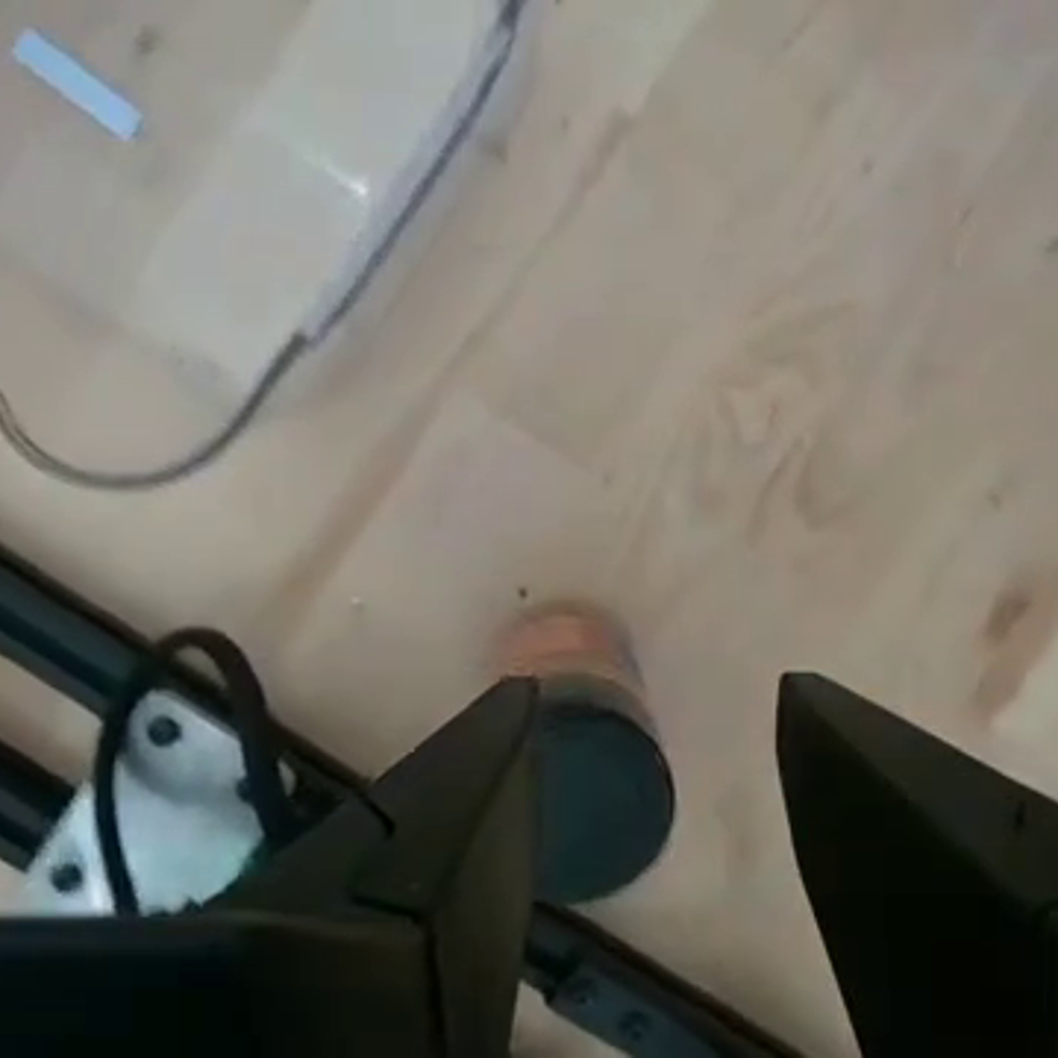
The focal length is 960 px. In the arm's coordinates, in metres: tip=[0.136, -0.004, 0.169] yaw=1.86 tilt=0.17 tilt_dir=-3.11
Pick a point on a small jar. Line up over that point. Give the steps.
Small jar: pixel (595, 792)
Where the gripper would land: (575, 497)
Gap right in the image ≈ -0.001 m
Gap up in the image ≈ -0.046 m
Image right, in the arm's axes = (cos(yaw), sin(yaw)) = (cos(1.86), sin(1.86)) = (-0.285, 0.958)
Image up, in the arm's axes = (-sin(yaw), cos(yaw)) = (-0.958, -0.285)
Move = gap right × image right + gap up × image up = -0.001 × (-0.285, 0.958) + (-0.046) × (-0.958, -0.285) = (0.044, 0.012) m
New position = tip + move = (0.136, -0.004) + (0.044, 0.012) = (0.180, 0.008) m
Length of the move = √(0.044² + 0.012²) = 0.046 m
Lined up before moving (within 0.02 m)? 0.046 ≥ 0.02, so no
